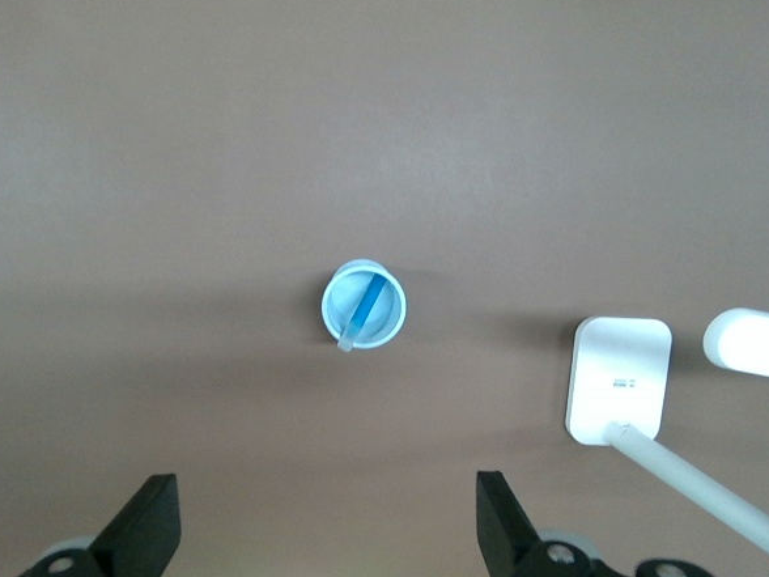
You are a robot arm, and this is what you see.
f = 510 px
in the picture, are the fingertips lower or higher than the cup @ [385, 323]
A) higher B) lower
B)
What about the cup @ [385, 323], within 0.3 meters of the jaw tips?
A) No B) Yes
A)
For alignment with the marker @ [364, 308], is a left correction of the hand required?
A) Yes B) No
B)
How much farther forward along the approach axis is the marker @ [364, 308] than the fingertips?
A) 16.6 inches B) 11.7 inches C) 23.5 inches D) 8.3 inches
A)
